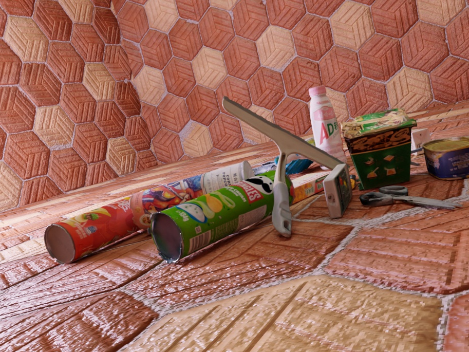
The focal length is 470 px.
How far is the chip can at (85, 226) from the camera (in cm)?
84.1
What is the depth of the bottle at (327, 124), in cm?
113.2
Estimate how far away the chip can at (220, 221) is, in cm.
68.6
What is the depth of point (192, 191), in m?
0.790
